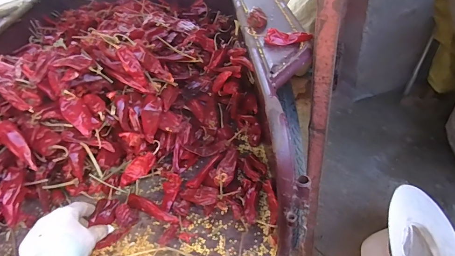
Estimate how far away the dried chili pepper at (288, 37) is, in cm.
46.4
